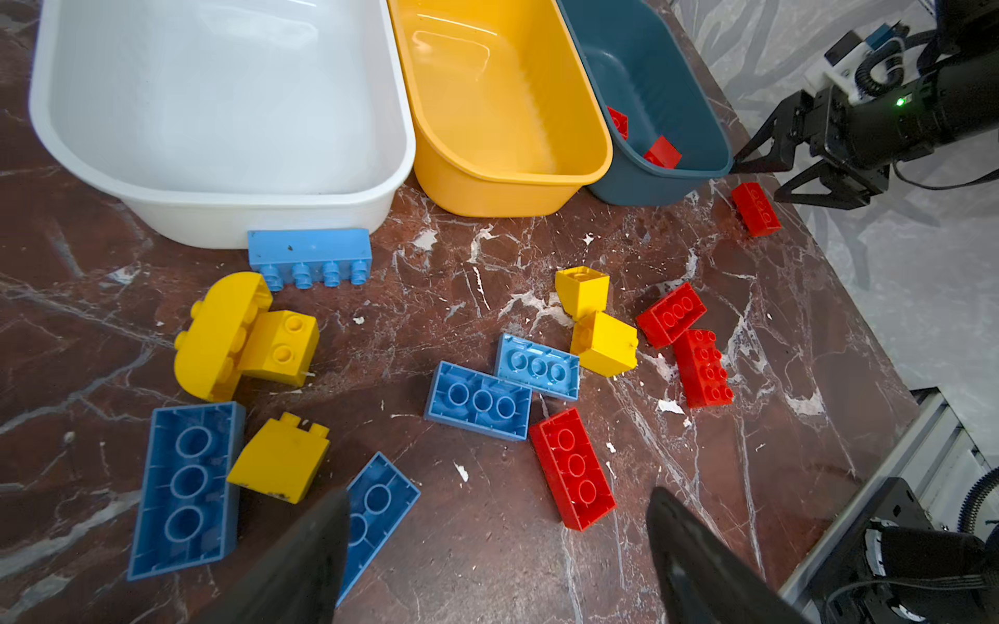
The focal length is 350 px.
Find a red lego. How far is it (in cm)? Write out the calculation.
Location: (570, 464)
Edge pixels: (548, 481), (598, 461)
Size in the image = √((598 - 548)² + (481 - 461)²) = 54 px
True size ≈ 3.7 cm
Depth = focal length · true size / size in the image = 350 · 3.7 / 54 = 24.0 cm
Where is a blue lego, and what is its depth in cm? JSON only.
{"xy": [185, 527], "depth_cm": 15.5}
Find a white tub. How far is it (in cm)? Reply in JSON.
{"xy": [227, 111], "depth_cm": 24.5}
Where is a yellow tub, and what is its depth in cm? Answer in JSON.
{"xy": [511, 131], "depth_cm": 34.3}
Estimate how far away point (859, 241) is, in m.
0.514
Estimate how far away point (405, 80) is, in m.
0.233
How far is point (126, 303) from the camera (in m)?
0.189
